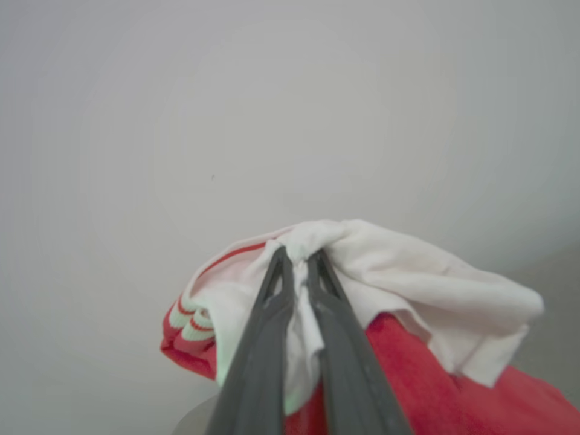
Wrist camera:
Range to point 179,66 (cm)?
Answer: 39.4 cm
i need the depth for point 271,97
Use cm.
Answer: 43.3 cm
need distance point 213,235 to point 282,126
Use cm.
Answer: 21.8 cm
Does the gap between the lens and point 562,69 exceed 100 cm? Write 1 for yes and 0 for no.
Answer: 0
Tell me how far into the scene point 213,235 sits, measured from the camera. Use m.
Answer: 0.516 m
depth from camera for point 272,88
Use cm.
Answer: 42.8 cm
